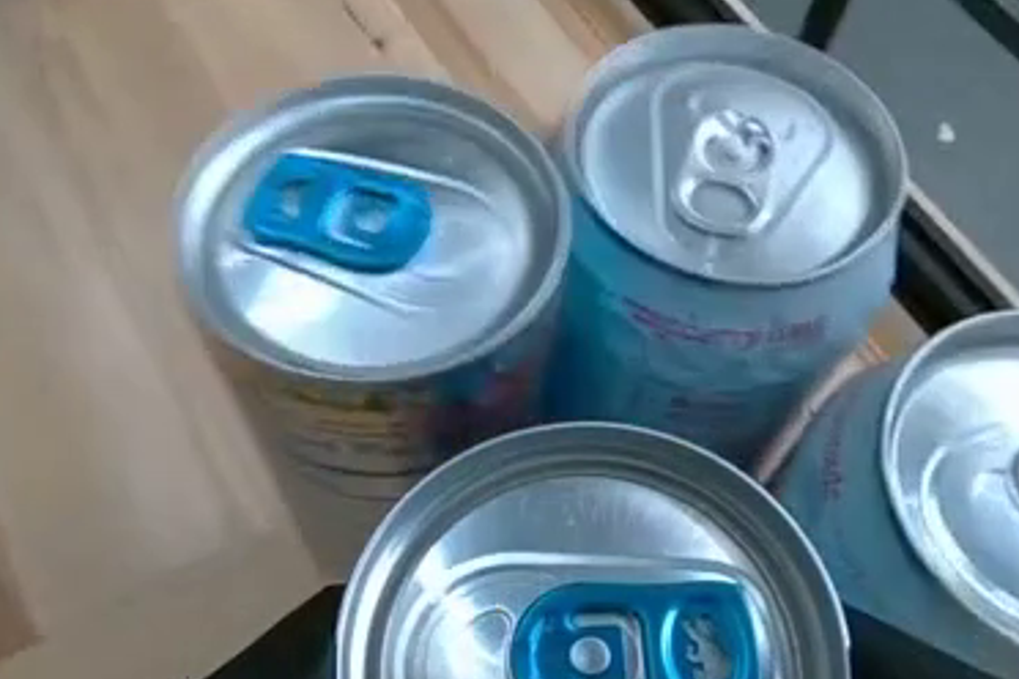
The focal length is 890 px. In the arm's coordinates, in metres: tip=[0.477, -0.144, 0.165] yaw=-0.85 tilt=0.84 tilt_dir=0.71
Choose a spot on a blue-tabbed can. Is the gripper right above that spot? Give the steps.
Blue-tabbed can: at (595, 674)
Going straight down, the gripper lands at: (599, 621)
Error right in the picture ≈ -0.003 m
Error up in the picture ≈ -0.011 m
Picture right, in the arm's axes = (cos(yaw), sin(yaw)) = (cos(-0.85), sin(-0.85)) = (0.660, -0.751)
Picture up, in the arm's axes = (-sin(yaw), cos(yaw)) = (0.751, 0.660)
Move = error right * picture right + error up * picture up = -0.003 * (0.660, -0.751) + (-0.011) * (0.751, 0.660) = (-0.010, -0.005) m
Goal = tip + move = (0.477, -0.144) + (-0.010, -0.005) = (0.467, -0.149) m
Distance to move = sqrt((-0.010)^2 + (-0.005)^2) = 0.011 m
Lined up (within 0.02 m)? 0.011 < 0.02, so yes
